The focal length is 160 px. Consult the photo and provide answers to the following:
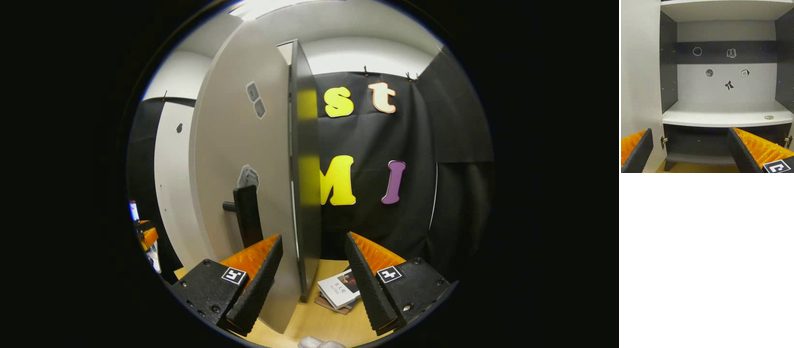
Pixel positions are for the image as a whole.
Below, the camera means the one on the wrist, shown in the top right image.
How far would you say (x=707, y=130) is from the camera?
78.6 centimetres

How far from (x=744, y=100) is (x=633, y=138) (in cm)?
67.1

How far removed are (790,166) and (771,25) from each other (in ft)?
2.401

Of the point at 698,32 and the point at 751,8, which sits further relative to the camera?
the point at 698,32

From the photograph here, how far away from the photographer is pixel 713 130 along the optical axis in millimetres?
784

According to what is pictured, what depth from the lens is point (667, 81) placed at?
606mm

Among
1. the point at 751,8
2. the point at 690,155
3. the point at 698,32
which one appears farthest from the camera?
the point at 698,32

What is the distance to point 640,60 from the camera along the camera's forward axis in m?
0.362

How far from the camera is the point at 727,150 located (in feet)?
2.050

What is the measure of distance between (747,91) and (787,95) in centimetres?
20.9

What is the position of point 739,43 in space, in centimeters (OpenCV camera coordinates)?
(14.8, -21.8, 68.1)

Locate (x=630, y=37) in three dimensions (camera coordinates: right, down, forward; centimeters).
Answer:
(-17.4, -12.0, 30.5)

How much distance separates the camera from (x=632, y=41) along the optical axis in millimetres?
318

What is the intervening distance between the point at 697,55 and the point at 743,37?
0.770 ft

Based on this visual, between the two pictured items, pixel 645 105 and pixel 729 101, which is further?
pixel 729 101

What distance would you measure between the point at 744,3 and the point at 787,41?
246mm

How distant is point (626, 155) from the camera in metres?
0.100

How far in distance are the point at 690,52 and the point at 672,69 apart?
13.1cm

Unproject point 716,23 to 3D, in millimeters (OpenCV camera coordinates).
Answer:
(46, -322, 661)

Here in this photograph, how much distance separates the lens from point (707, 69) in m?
0.722

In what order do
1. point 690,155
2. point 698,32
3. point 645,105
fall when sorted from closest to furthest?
1. point 645,105
2. point 690,155
3. point 698,32

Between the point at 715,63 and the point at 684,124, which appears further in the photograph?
the point at 715,63

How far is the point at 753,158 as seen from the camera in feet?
0.332
